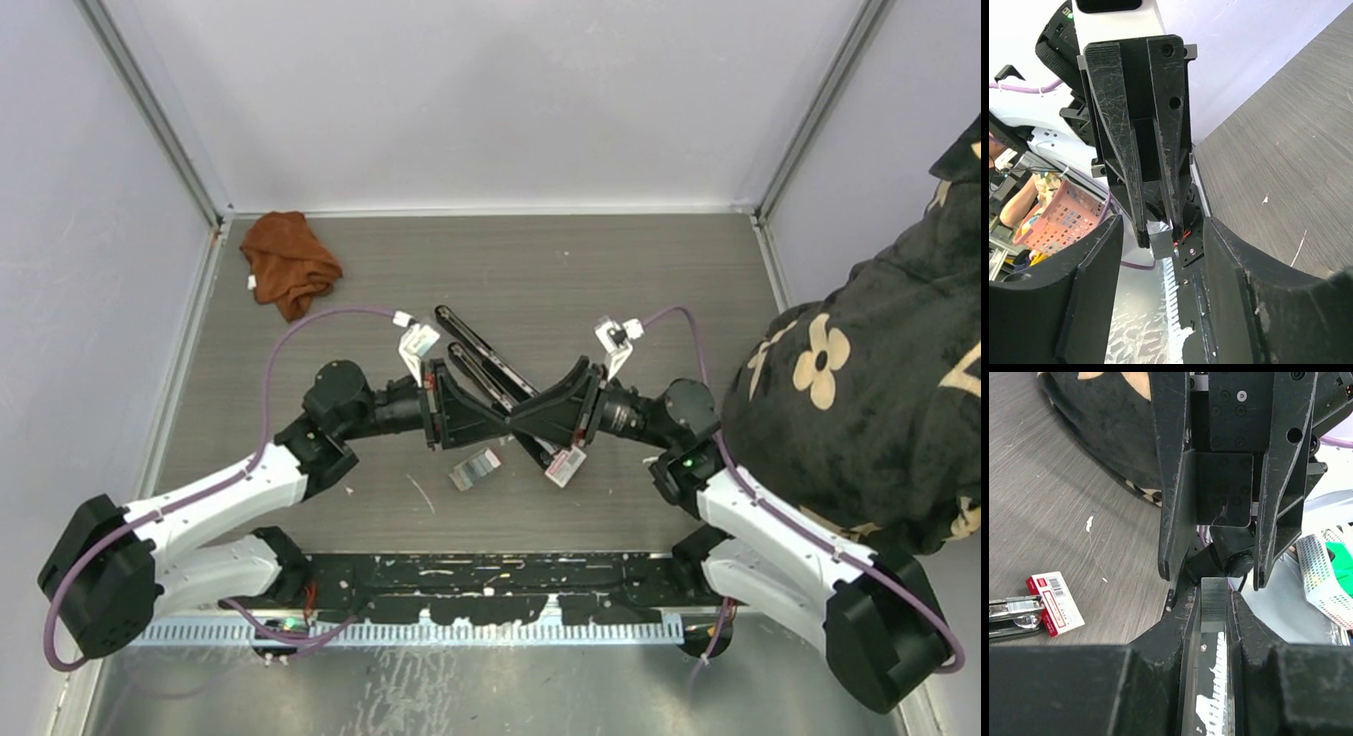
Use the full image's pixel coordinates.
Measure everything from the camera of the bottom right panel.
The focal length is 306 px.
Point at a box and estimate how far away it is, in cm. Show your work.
Location: (1056, 603)
Opposite edges: (1040, 573), (1068, 630)
Apparent size = sqrt((1068 - 1040)**2 + (630 - 573)**2) = 64 px
Physical size ~ 6.8 cm
Depth = focal length * physical size / apparent size = 306 * 6.8 / 64 = 32.5 cm
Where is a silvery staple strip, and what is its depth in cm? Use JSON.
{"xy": [1216, 599], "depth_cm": 14.9}
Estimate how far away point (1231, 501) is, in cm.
20.4
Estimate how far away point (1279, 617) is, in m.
0.666
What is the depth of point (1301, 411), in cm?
15.5
